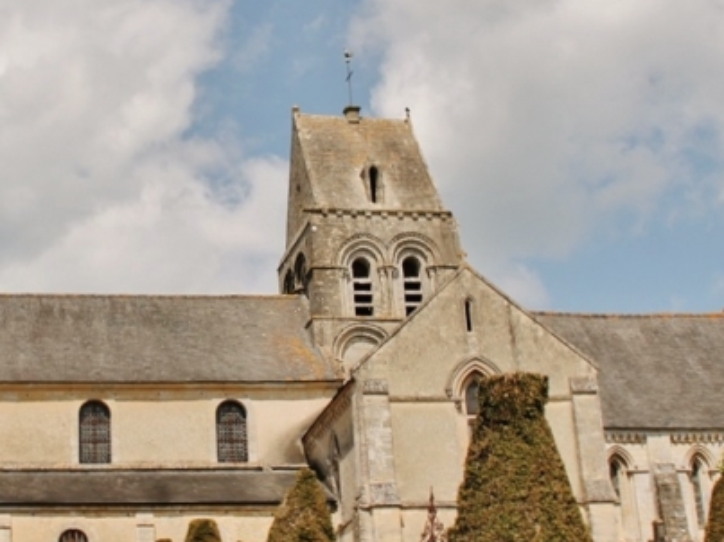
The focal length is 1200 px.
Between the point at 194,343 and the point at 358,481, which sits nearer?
the point at 358,481

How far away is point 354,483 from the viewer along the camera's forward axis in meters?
29.7

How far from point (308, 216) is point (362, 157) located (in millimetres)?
3225

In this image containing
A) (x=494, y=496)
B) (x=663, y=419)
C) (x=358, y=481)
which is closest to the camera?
(x=494, y=496)

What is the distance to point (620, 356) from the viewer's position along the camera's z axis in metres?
37.1

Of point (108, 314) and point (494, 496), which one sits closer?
point (494, 496)

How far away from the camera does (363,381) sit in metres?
29.6

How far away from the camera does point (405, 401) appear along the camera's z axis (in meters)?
30.0

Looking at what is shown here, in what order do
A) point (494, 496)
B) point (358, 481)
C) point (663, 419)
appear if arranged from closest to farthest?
1. point (494, 496)
2. point (358, 481)
3. point (663, 419)

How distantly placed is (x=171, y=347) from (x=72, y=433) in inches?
157

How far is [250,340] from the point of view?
35.9 m

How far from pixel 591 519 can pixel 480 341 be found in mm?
5089

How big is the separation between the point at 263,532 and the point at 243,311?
8483 mm

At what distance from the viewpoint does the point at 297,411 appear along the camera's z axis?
34.5 metres

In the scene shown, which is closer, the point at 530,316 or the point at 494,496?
the point at 494,496

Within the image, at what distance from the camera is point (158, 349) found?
115 ft

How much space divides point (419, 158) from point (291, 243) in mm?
5048

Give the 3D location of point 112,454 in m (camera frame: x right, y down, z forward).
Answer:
(-6.98, 5.15, 33.13)

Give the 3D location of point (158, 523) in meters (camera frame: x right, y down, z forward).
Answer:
(-5.19, 6.47, 30.42)

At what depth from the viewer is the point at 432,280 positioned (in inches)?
1483

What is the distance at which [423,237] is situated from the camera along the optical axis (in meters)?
38.1

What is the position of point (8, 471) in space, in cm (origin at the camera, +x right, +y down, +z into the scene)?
(-964, 546, 3205)

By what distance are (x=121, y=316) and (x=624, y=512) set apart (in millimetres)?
15603
